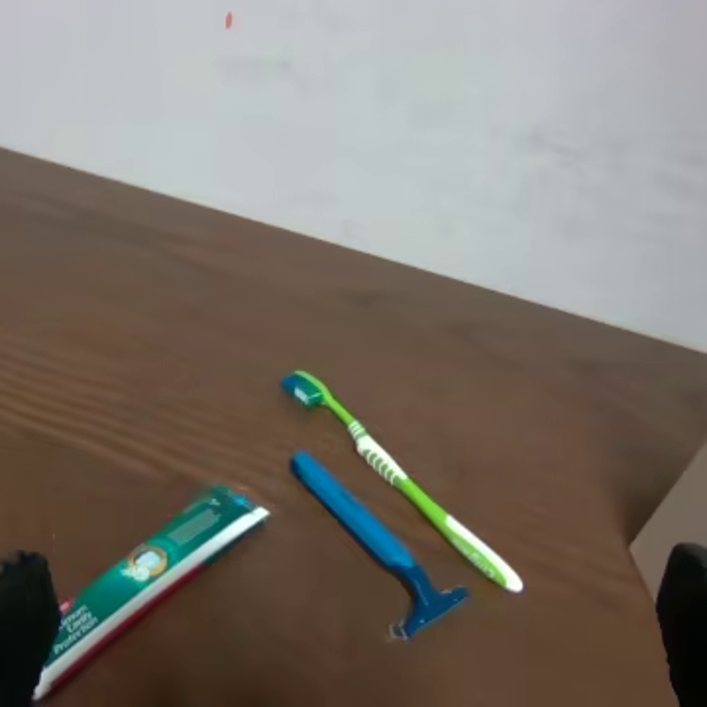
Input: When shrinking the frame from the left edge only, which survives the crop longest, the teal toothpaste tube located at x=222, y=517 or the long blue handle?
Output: the long blue handle
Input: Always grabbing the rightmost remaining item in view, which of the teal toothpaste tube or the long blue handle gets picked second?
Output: the teal toothpaste tube
